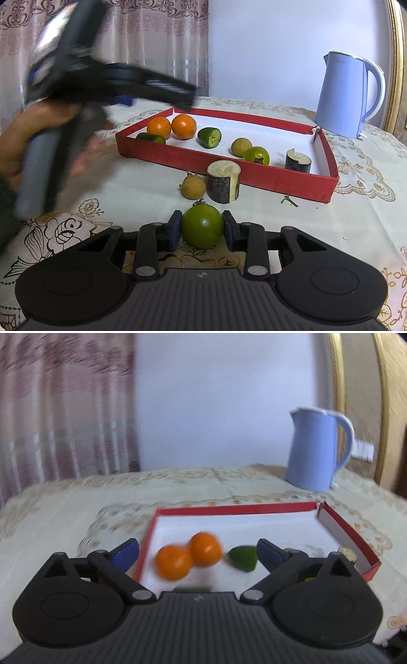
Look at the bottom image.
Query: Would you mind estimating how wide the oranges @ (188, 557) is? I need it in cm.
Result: 4.4
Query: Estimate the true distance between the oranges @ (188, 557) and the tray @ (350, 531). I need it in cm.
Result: 26.5
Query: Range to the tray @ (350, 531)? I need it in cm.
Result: 23.4
